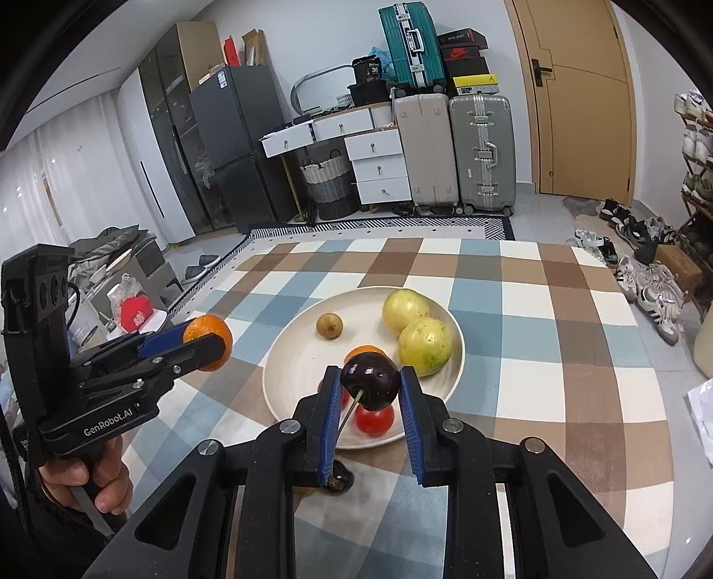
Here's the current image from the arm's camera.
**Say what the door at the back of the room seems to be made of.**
Wood

**Range to the dark plum at [370, 385]? Use cm.**
11.8 cm.

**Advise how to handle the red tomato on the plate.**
Grip it gently so that its soft skin doesn't split or bruise.

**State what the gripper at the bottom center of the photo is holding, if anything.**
It is holding a dark, round, shiny fruit with a thin stem, like a cherry.

**Let me check the distance from the surface at [342, 152] to the dark plum at [370, 385]. Use cm.**
246.4 cm.

**At what distance from the camera does the surface at [427, 381] appear? Use cm.**
26.3 cm.

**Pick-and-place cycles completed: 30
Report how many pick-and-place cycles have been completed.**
30 cycles

